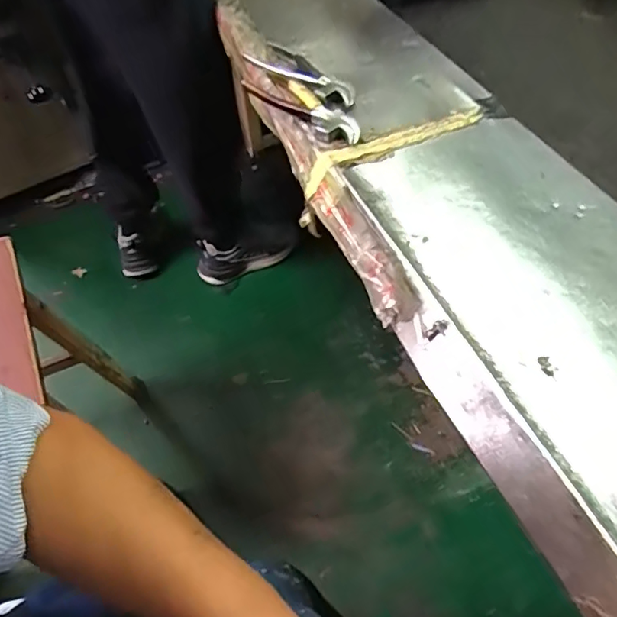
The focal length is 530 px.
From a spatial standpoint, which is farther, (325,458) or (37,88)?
(37,88)

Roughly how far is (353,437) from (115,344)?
26.06 inches

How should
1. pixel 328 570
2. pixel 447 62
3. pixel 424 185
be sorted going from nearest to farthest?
pixel 424 185 < pixel 447 62 < pixel 328 570

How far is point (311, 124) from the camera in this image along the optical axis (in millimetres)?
592

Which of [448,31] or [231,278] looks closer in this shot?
[448,31]

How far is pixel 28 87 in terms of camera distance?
1221 mm

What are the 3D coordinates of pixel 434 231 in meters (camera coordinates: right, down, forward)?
(0.119, -0.073, 0.497)

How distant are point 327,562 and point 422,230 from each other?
679mm

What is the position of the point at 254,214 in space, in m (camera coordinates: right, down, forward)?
(-0.125, -0.220, 1.225)

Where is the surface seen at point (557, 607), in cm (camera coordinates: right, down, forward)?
(40.8, 48.9, 86.1)

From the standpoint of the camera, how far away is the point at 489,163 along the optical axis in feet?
1.793

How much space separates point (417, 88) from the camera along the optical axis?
0.650 meters

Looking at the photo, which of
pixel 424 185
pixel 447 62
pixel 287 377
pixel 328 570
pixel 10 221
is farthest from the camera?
pixel 10 221

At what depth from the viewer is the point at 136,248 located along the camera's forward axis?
1.305 metres

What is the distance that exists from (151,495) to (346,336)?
0.864 meters

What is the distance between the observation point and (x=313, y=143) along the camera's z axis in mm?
579

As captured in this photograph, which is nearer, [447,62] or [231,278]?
[447,62]

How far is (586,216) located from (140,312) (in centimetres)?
106.6

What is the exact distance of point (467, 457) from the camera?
103.0 centimetres

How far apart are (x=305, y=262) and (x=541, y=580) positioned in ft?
2.753

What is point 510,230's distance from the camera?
48.7 cm

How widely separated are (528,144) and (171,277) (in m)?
0.946

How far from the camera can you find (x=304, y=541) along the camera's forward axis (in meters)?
0.951
